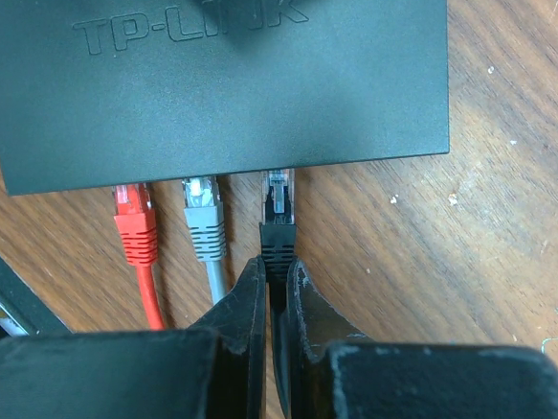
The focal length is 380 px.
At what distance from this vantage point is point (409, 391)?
0.100ft

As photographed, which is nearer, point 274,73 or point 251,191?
point 274,73

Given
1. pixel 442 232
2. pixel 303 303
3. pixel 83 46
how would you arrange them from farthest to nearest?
pixel 442 232 → pixel 83 46 → pixel 303 303

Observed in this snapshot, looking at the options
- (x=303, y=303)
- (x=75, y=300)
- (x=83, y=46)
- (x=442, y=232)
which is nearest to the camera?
(x=303, y=303)

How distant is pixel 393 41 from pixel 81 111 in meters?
0.101

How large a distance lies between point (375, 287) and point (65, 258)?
0.139m

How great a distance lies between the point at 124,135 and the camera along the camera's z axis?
0.125m

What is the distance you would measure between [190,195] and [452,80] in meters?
0.103

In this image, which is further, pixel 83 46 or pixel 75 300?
pixel 75 300

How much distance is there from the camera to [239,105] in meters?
0.119

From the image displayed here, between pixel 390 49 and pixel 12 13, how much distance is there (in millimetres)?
119

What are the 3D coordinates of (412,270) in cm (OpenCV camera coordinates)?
(5.3, 2.5, 15.0)

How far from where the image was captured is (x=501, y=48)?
0.131 m

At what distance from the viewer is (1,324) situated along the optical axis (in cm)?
20.3

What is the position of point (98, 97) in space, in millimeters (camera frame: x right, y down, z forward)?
(-59, -36, 123)

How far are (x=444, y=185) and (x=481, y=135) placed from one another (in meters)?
0.022

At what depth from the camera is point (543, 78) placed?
0.131 metres

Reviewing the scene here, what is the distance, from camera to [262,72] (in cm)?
11.7

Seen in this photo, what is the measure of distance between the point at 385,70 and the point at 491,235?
0.078 m

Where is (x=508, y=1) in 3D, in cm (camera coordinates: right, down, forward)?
(7.8, -7.1, 12.9)

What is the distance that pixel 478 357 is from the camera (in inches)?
1.28

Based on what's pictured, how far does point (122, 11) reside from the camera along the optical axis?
0.118 metres

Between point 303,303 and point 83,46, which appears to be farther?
point 83,46
